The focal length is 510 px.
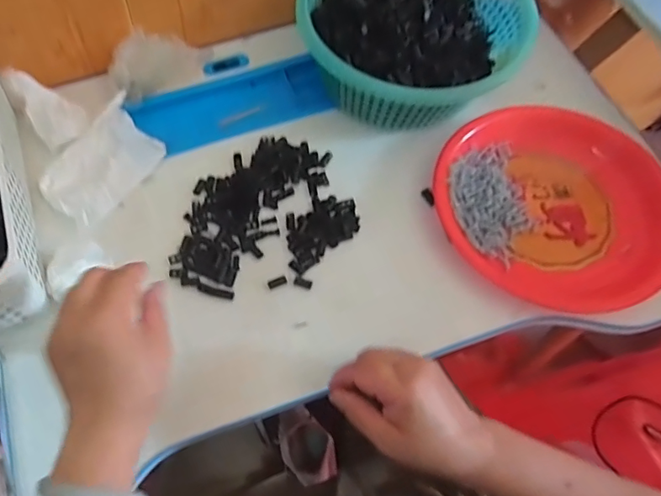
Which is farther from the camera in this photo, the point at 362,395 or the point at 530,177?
the point at 530,177

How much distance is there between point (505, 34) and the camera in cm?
60.9

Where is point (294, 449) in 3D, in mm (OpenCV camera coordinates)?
(-74, 383, 950)

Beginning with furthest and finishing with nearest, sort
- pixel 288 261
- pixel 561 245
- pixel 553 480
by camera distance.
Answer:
pixel 561 245
pixel 288 261
pixel 553 480

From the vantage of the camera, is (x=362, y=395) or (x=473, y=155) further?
(x=473, y=155)

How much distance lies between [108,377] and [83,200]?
260 mm

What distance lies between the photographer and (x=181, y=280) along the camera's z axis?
479 mm

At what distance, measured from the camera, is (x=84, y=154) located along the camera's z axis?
530 millimetres

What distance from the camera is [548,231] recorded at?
1.843ft

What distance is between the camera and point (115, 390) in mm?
306

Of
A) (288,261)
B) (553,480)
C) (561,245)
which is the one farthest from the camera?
(561,245)

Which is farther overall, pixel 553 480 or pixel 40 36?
pixel 40 36

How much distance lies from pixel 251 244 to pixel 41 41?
338 mm

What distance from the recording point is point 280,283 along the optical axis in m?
0.490

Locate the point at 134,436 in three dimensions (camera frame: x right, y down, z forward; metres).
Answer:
(-0.131, 0.125, 0.314)

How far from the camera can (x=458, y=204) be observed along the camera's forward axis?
54.4cm

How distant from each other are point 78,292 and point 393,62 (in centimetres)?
39.0

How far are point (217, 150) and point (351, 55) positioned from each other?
0.569 ft

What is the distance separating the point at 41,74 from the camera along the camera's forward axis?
560 mm

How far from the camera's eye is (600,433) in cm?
71.9

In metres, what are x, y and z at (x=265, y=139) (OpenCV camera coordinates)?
(-0.078, -0.122, 0.571)

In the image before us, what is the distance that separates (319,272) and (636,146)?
1.236ft

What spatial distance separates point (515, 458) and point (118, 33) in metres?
0.583
